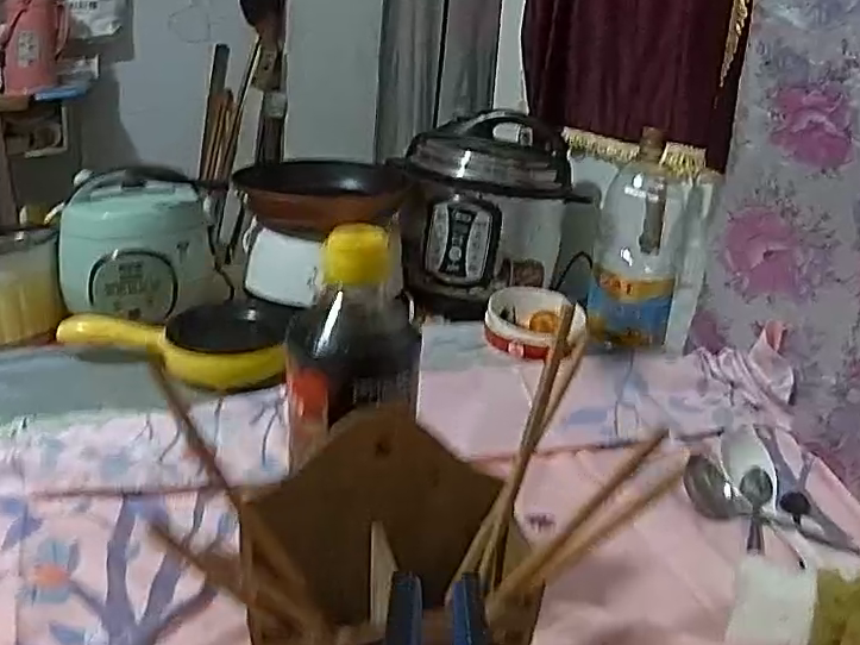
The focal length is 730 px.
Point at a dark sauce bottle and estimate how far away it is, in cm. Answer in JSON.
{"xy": [356, 339], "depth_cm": 38.0}
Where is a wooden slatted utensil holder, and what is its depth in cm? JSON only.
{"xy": [368, 539], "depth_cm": 37.1}
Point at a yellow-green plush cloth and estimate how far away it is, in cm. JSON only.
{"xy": [848, 617], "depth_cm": 43.3}
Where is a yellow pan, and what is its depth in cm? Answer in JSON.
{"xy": [194, 356], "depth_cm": 74.6}
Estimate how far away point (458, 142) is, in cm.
102.4
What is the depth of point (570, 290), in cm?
105.5
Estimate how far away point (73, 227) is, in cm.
85.2
